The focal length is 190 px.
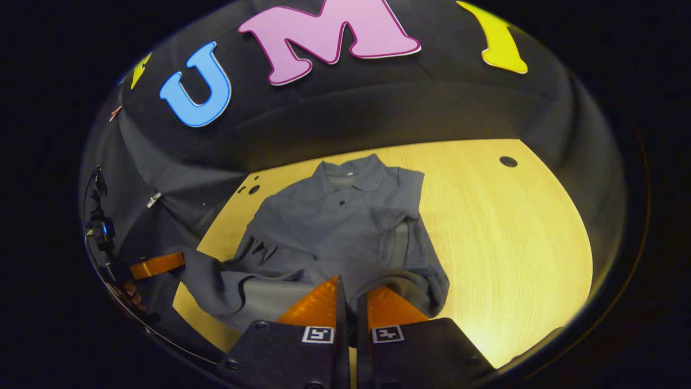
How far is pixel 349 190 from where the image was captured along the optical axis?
1.459 feet

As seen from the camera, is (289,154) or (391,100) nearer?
(391,100)

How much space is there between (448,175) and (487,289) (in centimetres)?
29.1

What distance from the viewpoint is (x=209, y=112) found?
1.301 feet

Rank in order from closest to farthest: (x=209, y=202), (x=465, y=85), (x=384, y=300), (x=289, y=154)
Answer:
(x=384, y=300) < (x=465, y=85) < (x=289, y=154) < (x=209, y=202)

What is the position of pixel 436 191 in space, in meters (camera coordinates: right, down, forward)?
(0.190, -0.007, 0.353)

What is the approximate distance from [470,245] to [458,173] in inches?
8.20

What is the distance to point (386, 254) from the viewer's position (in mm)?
246

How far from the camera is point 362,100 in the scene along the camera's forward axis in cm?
39.3

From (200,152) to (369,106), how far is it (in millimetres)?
703

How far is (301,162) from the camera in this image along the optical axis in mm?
660

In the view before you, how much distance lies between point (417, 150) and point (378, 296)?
48.1cm

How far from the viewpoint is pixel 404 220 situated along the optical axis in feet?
0.90

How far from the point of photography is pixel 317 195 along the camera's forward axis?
46.6 centimetres

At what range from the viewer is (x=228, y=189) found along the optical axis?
0.77 m

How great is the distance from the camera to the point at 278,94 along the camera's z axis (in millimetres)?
377

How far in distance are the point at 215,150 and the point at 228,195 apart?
0.997 feet

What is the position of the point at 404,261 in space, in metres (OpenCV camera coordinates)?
(0.082, 0.106, 0.233)

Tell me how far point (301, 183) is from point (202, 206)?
2.227 ft

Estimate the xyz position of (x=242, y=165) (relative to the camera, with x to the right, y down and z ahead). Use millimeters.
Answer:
(-431, -143, 678)

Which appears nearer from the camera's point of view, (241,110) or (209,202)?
(241,110)

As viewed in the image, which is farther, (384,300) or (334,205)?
(334,205)

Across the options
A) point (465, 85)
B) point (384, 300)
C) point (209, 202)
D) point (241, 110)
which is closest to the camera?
point (384, 300)
